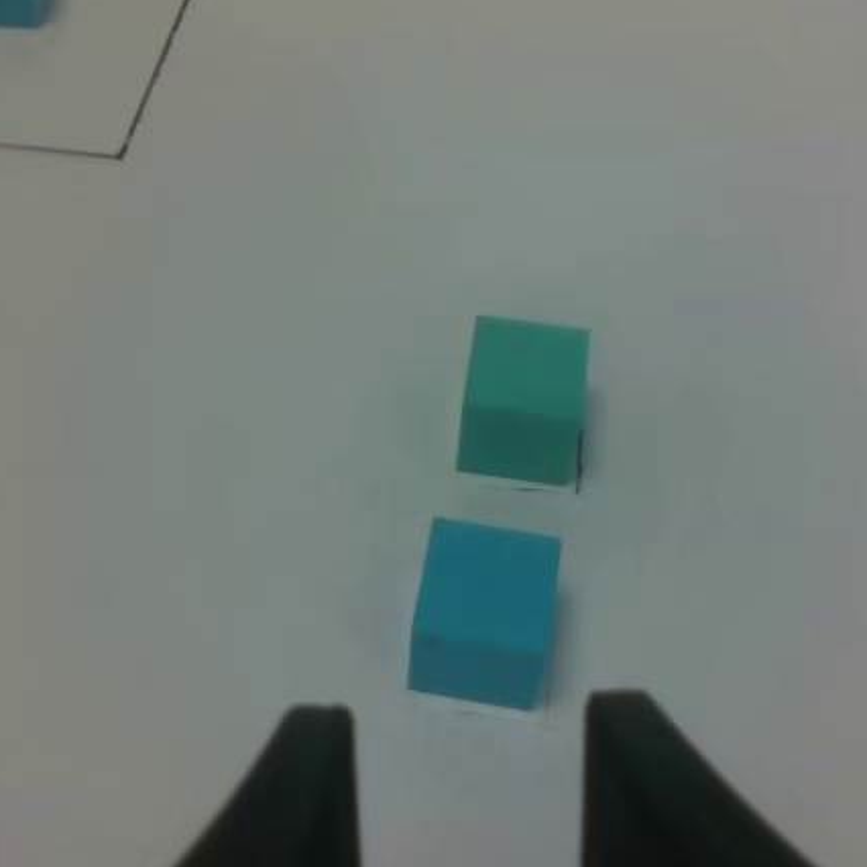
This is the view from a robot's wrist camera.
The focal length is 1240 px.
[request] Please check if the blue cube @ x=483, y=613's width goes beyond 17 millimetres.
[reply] Yes
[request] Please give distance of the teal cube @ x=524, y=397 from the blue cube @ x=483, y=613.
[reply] About 84 millimetres
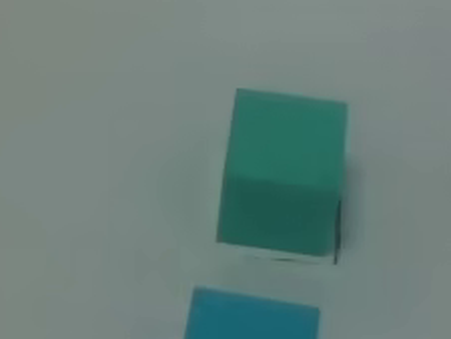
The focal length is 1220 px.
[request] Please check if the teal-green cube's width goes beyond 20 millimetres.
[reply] Yes
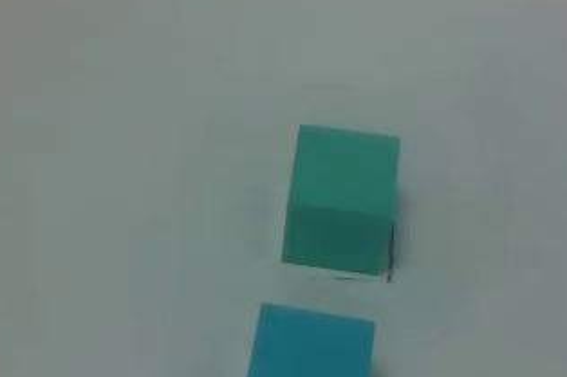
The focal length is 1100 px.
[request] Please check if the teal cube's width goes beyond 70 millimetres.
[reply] No
